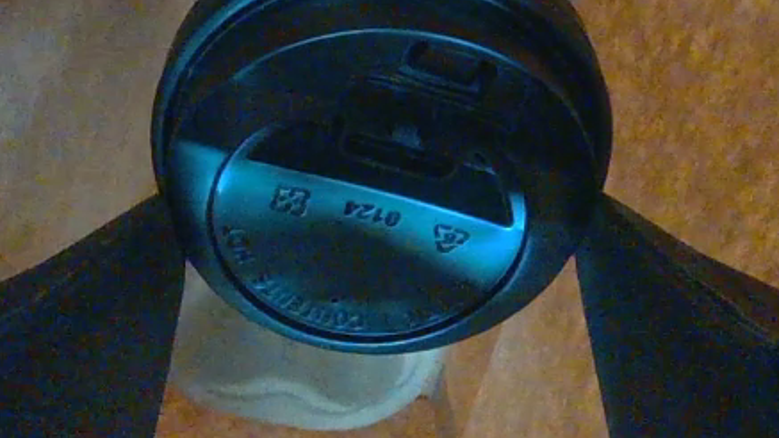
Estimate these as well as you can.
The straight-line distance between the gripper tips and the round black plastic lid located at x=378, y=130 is 3.6 cm.
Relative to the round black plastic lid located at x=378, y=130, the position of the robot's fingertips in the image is lower.
